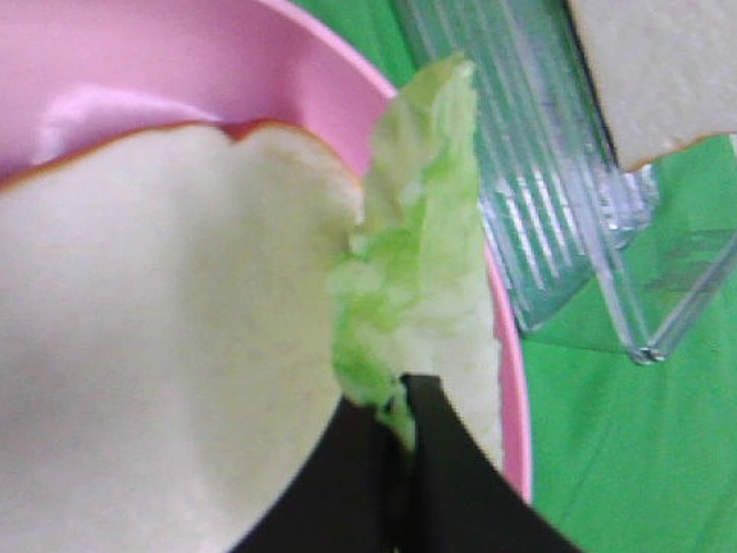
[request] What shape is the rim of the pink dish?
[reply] Curved and rounded
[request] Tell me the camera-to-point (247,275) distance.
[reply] 154 millimeters
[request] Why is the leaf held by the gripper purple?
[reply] It's not purple; it's light green.
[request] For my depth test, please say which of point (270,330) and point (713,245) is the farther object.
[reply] point (713,245)
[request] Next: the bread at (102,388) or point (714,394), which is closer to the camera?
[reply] the bread at (102,388)
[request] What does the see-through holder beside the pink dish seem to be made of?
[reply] It seems to be made of clear plastic.
